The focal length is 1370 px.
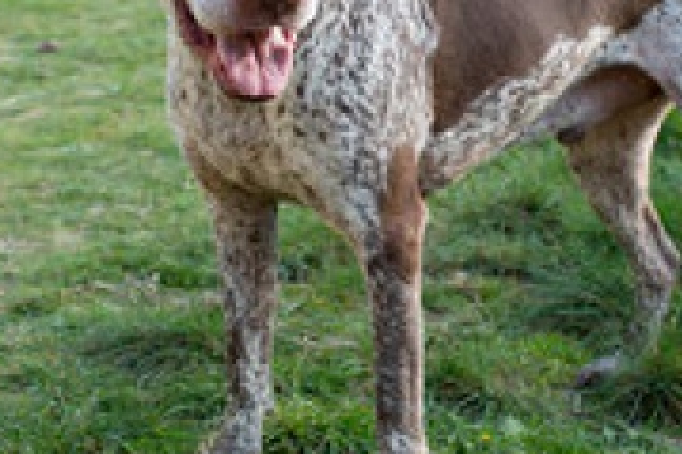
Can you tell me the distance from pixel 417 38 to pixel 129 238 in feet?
7.42

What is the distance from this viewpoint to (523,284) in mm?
4671

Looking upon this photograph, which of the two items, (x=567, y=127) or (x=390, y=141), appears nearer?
(x=390, y=141)

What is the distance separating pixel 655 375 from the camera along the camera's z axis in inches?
151

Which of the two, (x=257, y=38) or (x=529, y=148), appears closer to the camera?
(x=257, y=38)

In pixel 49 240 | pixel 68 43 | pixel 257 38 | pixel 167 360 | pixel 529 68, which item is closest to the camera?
pixel 257 38

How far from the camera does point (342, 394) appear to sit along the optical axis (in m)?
3.93

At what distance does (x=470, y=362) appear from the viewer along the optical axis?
3.92 m

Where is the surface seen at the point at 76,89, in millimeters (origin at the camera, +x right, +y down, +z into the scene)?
(-1412, -742, 7415)

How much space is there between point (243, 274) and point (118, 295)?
1308 millimetres

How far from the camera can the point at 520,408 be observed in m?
3.78

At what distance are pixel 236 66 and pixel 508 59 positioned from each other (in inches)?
36.1

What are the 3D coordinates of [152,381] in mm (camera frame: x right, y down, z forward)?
(-535, 439, 3988)

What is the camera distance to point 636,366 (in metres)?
3.84

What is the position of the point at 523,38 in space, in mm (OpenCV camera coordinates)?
(460, -477, 3418)

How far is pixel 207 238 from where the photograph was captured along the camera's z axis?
5.14 metres

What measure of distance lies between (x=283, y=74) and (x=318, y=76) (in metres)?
0.22

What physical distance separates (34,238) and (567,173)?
209 centimetres

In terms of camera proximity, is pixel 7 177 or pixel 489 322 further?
pixel 7 177

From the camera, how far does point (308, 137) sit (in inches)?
119

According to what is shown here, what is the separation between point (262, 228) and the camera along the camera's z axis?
3472 millimetres

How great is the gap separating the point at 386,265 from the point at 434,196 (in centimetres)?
232

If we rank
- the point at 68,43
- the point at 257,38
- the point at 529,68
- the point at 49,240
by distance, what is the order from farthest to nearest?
the point at 68,43
the point at 49,240
the point at 529,68
the point at 257,38
